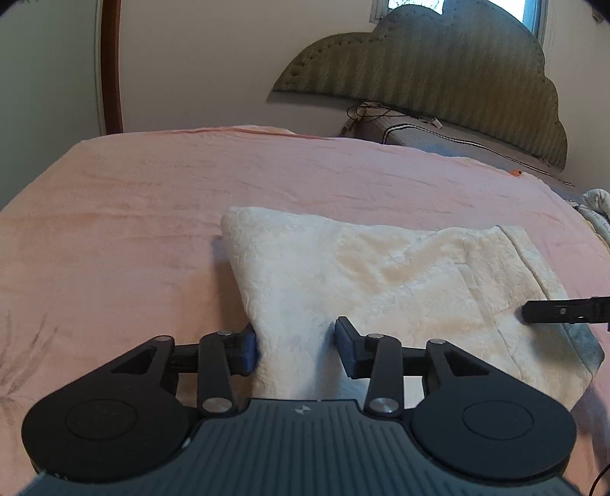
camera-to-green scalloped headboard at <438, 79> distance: 102.5 cm
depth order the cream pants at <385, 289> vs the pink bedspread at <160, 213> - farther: the pink bedspread
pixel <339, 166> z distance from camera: 40.6 cm
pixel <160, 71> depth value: 92.8 cm
